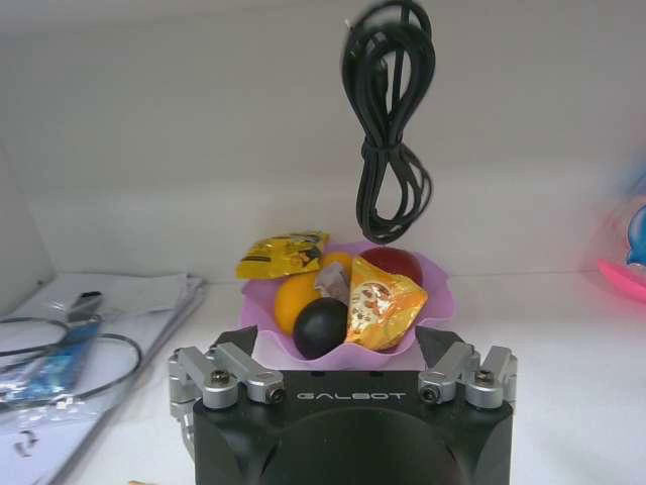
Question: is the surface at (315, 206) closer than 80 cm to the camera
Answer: yep

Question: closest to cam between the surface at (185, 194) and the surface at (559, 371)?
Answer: the surface at (559, 371)

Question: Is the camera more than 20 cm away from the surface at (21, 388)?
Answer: yep

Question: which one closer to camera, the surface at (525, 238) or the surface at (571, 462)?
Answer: the surface at (571, 462)

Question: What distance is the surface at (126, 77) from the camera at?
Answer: 47.9 cm

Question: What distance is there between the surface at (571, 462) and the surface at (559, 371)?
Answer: 10.2 cm

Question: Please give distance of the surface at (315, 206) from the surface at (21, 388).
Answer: 36.9 cm

